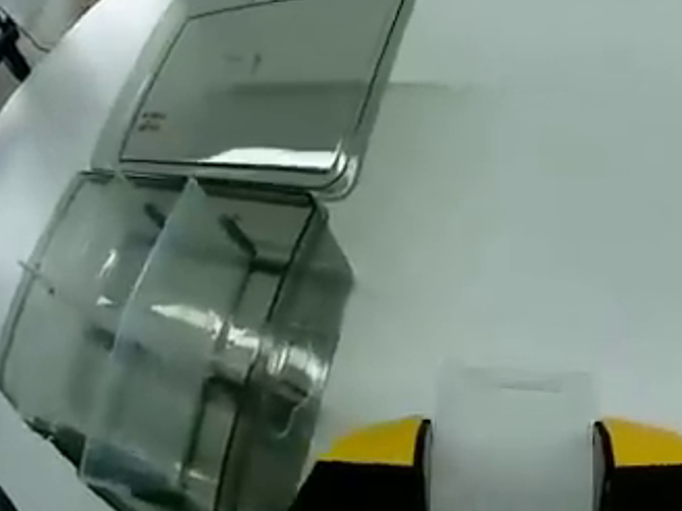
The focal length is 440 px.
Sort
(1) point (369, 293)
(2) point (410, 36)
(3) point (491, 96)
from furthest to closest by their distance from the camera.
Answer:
(2) point (410, 36), (3) point (491, 96), (1) point (369, 293)

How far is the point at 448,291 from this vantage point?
0.156 meters

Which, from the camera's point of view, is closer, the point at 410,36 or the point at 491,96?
the point at 491,96

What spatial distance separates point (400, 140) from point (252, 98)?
74mm

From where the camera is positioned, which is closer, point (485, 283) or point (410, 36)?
point (485, 283)

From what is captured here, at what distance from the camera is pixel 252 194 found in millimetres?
145

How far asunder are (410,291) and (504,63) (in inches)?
5.69

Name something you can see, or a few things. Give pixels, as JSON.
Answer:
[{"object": "clear divider", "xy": [512, 439]}, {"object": "open clear fixture box", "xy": [184, 325]}]

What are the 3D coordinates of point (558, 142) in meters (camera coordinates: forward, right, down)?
(0.175, 0.096, -0.052)

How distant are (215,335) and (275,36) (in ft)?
0.433

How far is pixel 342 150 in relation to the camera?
0.146 metres

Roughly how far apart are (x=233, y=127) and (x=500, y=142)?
119 millimetres

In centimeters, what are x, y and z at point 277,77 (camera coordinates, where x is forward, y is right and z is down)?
(17.7, -3.1, -7.3)

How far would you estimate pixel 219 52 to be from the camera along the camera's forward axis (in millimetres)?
201

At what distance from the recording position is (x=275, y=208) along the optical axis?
0.470 feet

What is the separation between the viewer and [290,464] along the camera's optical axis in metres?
0.133

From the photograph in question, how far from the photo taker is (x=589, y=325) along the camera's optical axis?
0.430 feet

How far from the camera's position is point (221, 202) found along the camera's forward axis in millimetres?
154
